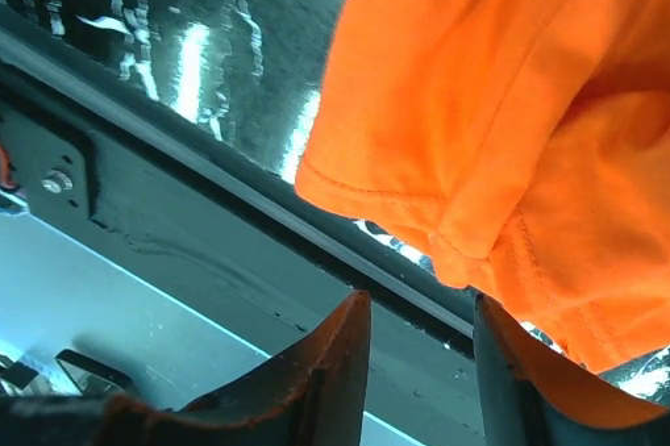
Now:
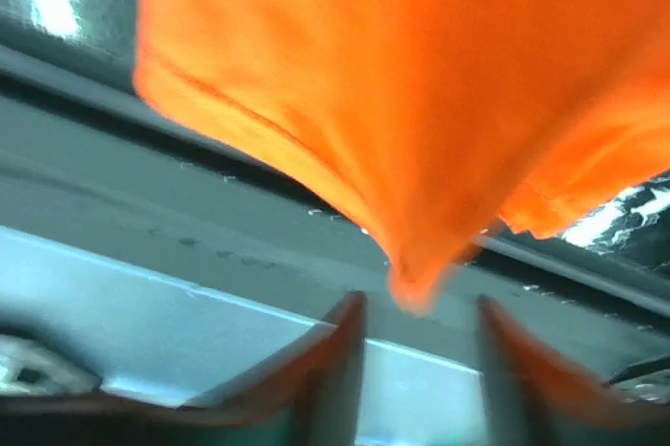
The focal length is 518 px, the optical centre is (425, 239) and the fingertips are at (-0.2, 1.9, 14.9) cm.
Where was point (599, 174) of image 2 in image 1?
[644, 330]
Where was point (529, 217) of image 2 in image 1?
[586, 352]
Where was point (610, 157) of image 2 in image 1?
[653, 319]
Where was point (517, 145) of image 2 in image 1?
[581, 292]
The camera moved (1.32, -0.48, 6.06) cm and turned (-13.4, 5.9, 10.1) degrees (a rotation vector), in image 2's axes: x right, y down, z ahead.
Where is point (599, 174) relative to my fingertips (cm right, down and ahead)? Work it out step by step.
Same point in image 1: (644, 330)
Lens distortion: small, but there's too little parallax to triangulate reliably
Depth ≈ 16.5 cm
Right of the camera = (x - centre x) · depth / focal length = (599 - 425) · 16.5 / 518 = 5.5 cm
Down from the camera = (y - centre y) · depth / focal length = (174 - 239) · 16.5 / 518 = -2.1 cm
From the fingertips = (right, down, depth) - fingertips = (5.5, -2.1, 16.5) - (-0.2, 1.9, 14.9) = (5.7, -4.0, 1.6) cm
Between the fingers? no
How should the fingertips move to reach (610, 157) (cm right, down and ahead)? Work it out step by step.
Same point in image 1: (653, 319)
Lens distortion: too large to triangulate
Depth ≈ 15.9 cm
Right of the camera = (x - centre x) · depth / focal length = (610 - 425) · 15.9 / 518 = 5.7 cm
Down from the camera = (y - centre y) · depth / focal length = (157 - 239) · 15.9 / 518 = -2.5 cm
From the fingertips = (right, down, depth) - fingertips = (5.7, -2.5, 15.9) - (-0.2, 1.9, 14.9) = (5.9, -4.4, 1.0) cm
Between the fingers? no
